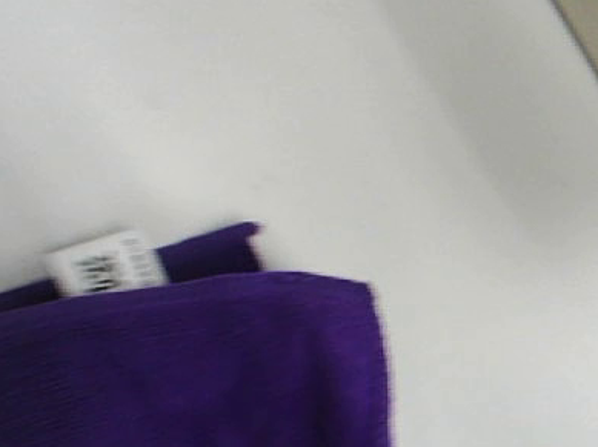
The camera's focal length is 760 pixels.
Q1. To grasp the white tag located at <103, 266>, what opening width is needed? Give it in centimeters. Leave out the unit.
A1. 1.5

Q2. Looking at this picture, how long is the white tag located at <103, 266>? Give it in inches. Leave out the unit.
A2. 1.2

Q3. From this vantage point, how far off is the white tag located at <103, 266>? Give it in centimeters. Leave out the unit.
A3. 20.6

